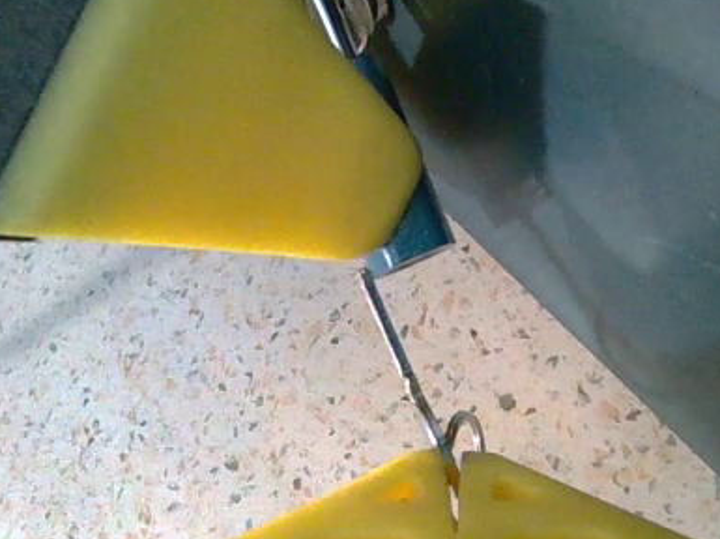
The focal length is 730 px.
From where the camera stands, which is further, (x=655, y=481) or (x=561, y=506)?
(x=655, y=481)

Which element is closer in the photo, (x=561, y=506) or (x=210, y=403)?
(x=561, y=506)

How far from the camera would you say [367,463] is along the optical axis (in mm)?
159

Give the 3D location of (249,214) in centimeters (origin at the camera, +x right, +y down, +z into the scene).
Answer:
(-1.1, -0.6, 7.5)

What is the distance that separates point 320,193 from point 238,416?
0.386ft

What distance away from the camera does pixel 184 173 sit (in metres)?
0.070

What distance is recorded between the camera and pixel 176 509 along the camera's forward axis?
0.184 meters

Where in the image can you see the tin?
[687,139]

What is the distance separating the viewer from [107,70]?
0.207ft

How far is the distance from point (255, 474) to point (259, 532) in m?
0.103

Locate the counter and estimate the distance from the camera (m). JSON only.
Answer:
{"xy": [70, 401], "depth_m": 0.225}

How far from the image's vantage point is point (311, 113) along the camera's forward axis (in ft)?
0.242

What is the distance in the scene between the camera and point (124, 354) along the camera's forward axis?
220mm

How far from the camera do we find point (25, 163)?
64mm

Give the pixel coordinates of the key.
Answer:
(386, 324)

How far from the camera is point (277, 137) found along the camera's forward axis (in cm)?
7.3

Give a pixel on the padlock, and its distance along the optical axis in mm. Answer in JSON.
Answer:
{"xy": [412, 233], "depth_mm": 87}

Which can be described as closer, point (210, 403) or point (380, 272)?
point (380, 272)

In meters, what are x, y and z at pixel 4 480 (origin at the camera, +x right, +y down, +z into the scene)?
(-0.101, 0.060, 0.227)
